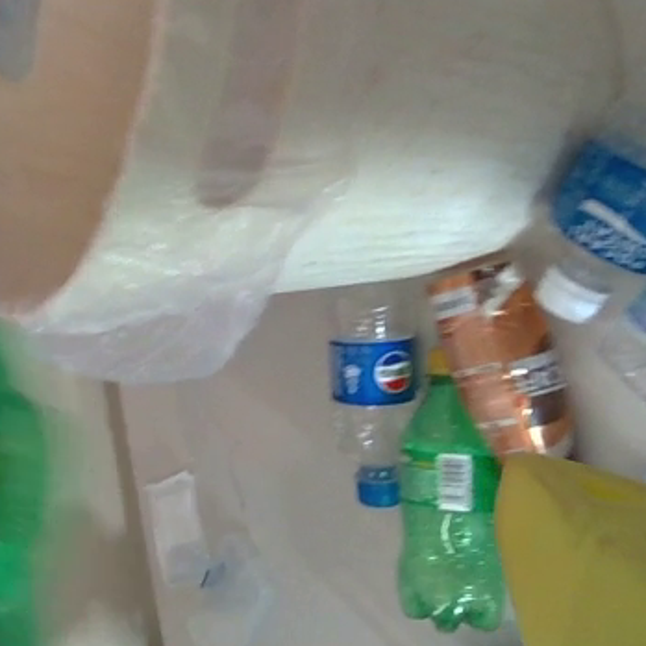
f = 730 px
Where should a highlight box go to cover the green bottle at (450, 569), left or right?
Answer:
right
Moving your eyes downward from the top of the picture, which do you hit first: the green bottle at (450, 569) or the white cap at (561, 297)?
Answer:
the white cap
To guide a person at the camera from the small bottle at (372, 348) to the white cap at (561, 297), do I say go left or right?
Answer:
right
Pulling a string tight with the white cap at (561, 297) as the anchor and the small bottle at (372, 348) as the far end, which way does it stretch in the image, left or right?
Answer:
left
